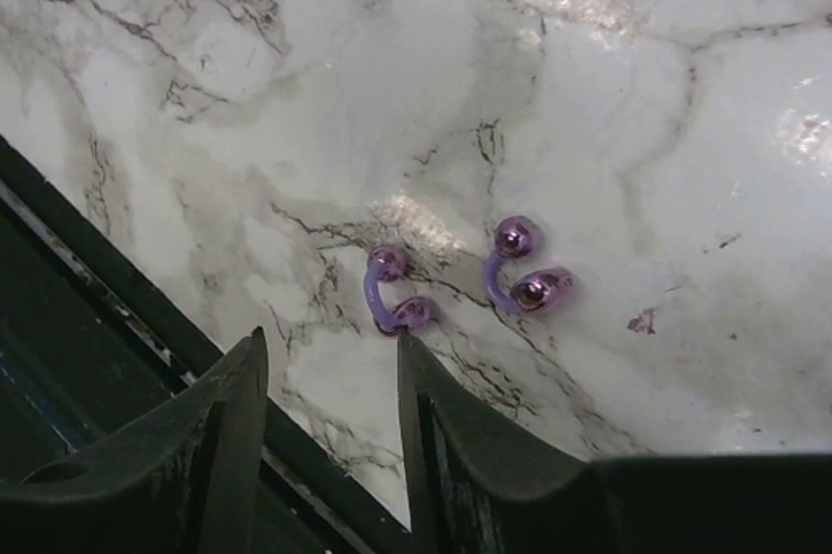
Q: Tell me if the tool tip is pointed at the tiny glossy purple earbud near (390, 261) with no more than 1 centimetre of miss. (yes/no)
A: no
Q: Does the TCP fall short of the tiny glossy purple earbud near (390, 261) after 12 centimetres along its heading? (yes/no)
A: no
